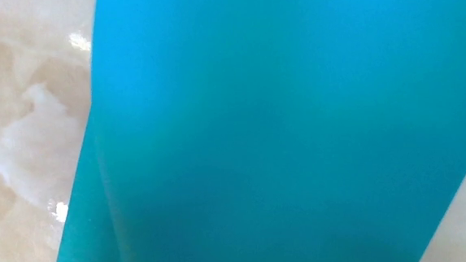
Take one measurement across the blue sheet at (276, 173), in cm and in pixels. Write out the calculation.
Physical size ≈ 10.0 cm
Endpoints: (76, 173), (464, 173)
Size in pixels = 464 − 76 = 388 px
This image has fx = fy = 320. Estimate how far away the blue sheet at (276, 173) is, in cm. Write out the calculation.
Depth = focal length × physical size / size in pixels = 320 × 10.0 / 388 = 8.2 cm
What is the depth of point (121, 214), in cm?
8.6
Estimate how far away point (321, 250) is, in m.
0.086
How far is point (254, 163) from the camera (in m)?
0.082
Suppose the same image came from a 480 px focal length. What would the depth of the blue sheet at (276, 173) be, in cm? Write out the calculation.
Depth = focal length × physical size / size in pixels = 480 × 10.0 / 388 = 12.4 cm
